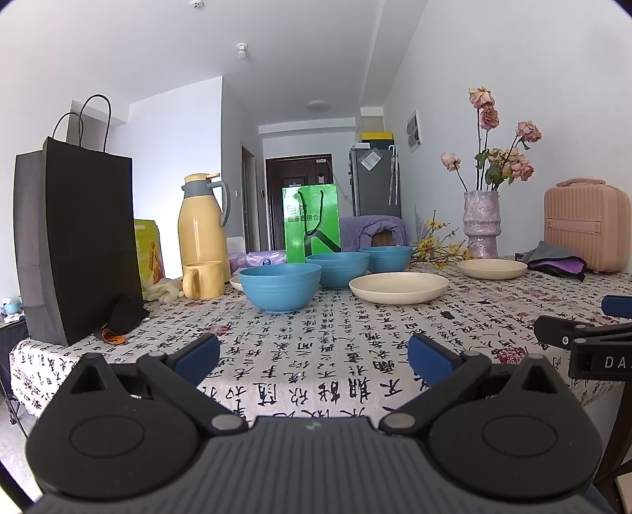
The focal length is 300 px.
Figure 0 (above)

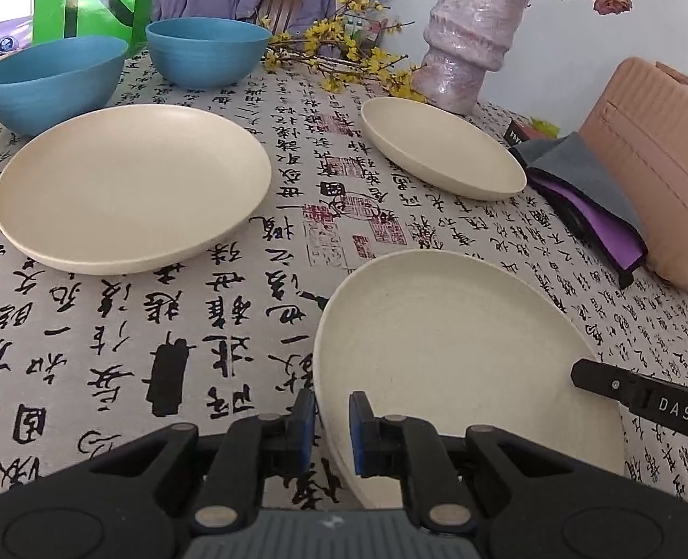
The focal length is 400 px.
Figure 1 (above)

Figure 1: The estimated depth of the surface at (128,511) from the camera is 2.0 in.
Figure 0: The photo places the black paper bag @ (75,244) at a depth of 14.0 in.
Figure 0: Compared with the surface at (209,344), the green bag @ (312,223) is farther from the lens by 30.3 in.
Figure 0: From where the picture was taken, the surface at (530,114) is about 33.7 in away.
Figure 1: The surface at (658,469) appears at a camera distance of 8.1 in.
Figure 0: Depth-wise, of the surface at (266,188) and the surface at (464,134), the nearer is the surface at (464,134).
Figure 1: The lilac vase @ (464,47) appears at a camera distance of 19.5 in.
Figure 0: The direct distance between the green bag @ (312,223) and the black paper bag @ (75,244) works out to 26.1 in.
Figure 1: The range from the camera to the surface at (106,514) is 1.9 in.
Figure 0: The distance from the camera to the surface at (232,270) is 35.9 in.
